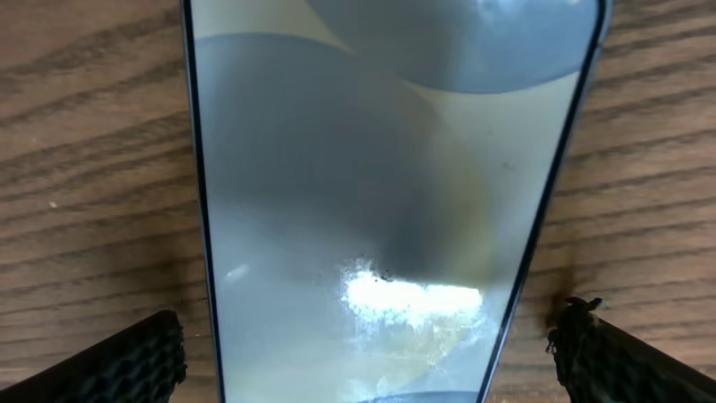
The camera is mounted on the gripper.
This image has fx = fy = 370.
**Work out how far left or right the phone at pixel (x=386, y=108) is from the claw. Give it in millimetres.**
right: 6 mm

**Up or down in the image to point at the phone?**
up

**Find the depth of the phone. Give it in millimetres.**
roughly 72 mm

